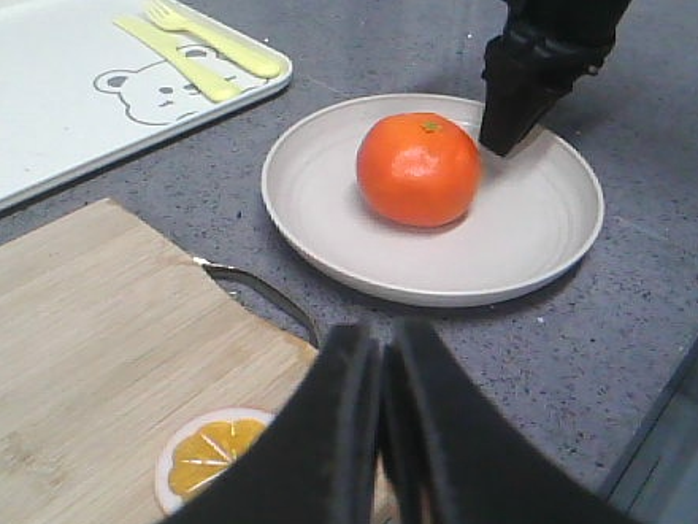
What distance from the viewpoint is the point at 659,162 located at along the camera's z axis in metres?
0.52

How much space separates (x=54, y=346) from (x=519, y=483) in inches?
12.76

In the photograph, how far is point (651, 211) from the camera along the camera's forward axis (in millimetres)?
480

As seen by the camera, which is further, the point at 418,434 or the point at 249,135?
the point at 249,135

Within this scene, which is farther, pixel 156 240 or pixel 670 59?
pixel 670 59

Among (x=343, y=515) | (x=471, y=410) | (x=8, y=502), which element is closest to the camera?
(x=343, y=515)

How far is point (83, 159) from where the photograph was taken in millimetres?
476

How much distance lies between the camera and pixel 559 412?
36.2 centimetres

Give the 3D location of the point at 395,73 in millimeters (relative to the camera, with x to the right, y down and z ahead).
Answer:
(37, -150, 608)

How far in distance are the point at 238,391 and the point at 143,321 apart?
0.06 metres

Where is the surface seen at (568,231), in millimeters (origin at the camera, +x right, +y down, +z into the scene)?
(128, -18, 448)

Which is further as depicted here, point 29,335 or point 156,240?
point 156,240

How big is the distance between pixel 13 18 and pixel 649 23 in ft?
1.84

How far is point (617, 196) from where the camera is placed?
492 mm

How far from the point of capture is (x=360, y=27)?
0.67 meters

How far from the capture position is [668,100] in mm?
587

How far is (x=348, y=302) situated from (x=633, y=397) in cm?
14.8

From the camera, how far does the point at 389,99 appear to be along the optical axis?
0.52 metres

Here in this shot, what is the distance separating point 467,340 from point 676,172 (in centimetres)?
22.2

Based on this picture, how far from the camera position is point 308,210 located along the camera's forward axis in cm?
46.4

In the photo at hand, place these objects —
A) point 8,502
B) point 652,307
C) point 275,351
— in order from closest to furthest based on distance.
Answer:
point 8,502, point 275,351, point 652,307

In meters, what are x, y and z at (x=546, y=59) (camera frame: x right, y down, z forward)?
(0.110, -0.112, 0.422)
